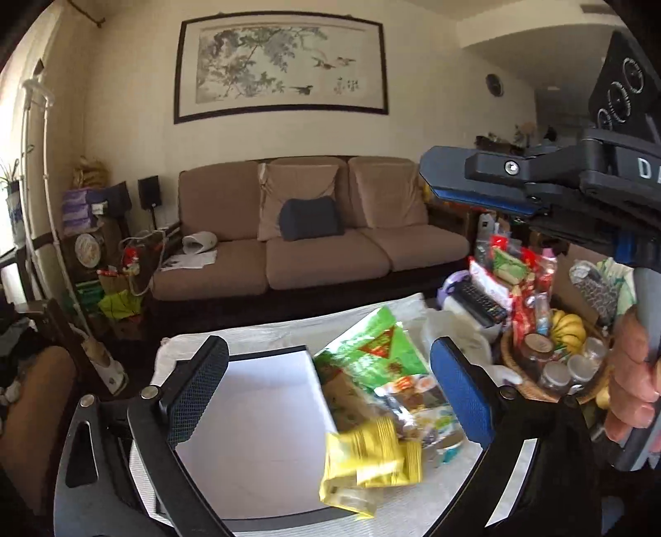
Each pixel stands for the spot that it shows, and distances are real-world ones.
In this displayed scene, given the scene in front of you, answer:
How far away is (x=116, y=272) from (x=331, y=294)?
1.203 metres

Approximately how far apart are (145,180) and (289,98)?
1.162 metres

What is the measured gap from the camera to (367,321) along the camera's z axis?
18.79 inches

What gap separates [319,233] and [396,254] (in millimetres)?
457

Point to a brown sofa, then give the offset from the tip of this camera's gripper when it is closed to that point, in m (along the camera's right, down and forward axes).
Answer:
(314,244), offset (-0.071, -0.156, 1.249)

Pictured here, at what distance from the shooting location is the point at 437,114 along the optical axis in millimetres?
1905

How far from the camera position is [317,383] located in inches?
15.95

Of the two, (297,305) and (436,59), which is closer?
(297,305)

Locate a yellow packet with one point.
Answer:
(368, 463)

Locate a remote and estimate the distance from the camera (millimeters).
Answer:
(479, 302), 581 millimeters

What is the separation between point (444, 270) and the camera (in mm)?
1429

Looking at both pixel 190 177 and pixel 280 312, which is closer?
pixel 280 312

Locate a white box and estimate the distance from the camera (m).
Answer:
[252, 417], 0.429 m

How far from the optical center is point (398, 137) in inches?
74.18

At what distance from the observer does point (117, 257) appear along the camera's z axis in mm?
1213

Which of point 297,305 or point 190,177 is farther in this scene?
point 190,177

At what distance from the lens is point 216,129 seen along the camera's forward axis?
4.820ft

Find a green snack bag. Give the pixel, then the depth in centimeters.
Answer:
[376,351], 44.6 centimeters

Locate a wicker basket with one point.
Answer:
(523, 388)

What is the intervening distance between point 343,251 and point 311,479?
1.084 meters

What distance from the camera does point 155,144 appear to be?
1.349 meters

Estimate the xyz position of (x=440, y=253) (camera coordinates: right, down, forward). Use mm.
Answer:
(660, -74, 1386)

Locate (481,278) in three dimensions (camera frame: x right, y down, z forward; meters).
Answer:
(0.439, 0.033, 0.635)
